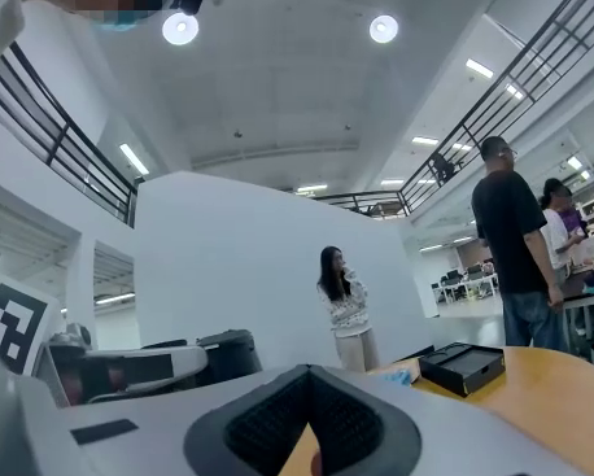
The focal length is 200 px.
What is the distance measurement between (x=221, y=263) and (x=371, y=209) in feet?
11.51

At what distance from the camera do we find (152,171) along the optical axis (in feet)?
13.52

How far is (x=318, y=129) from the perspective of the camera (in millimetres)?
4662

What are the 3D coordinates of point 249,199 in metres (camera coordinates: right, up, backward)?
(-0.607, 0.504, -2.518)

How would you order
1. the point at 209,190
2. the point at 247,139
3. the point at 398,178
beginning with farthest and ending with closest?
the point at 398,178
the point at 247,139
the point at 209,190

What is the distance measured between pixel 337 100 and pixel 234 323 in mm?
4827

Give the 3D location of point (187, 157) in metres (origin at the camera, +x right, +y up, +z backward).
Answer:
(-2.786, 2.096, -4.647)

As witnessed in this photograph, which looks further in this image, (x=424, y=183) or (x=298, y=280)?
(x=424, y=183)

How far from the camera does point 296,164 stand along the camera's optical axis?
5.55 metres

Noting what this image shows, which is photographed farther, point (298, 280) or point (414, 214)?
point (414, 214)

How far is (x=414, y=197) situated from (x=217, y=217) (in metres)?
4.30

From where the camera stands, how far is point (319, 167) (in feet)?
19.14

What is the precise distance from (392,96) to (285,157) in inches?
118.82

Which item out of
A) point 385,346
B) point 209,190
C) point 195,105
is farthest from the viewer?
point 195,105

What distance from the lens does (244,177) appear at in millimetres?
5616

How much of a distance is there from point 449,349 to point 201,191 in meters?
2.89

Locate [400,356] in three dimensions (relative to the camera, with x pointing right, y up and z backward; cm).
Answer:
(127.6, -144.5, -195.5)

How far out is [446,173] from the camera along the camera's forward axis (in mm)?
3343

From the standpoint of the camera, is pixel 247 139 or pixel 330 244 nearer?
pixel 330 244

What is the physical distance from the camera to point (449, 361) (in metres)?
0.49

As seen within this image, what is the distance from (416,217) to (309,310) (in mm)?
3484

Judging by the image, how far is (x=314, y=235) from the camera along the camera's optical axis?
2.42 meters

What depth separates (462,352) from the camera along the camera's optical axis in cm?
49.8
